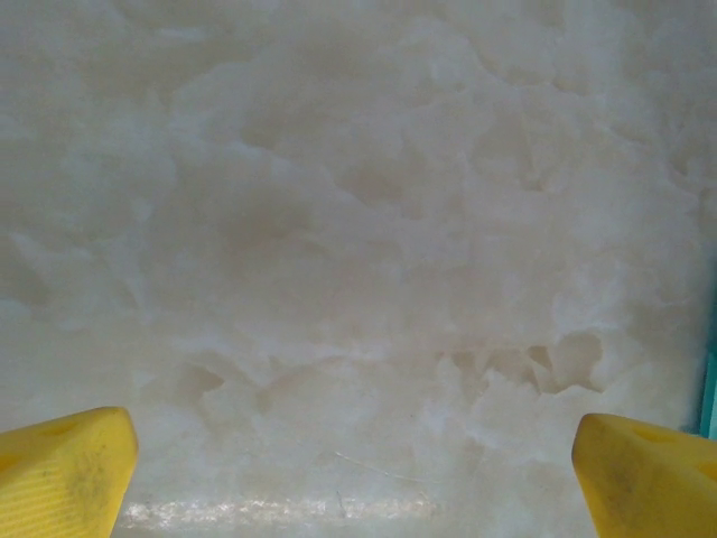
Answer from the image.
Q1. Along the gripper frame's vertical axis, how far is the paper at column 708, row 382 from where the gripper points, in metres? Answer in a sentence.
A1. Move 0.072 meters down.

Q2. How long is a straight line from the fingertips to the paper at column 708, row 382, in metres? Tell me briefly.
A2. Estimated at 0.216 meters.

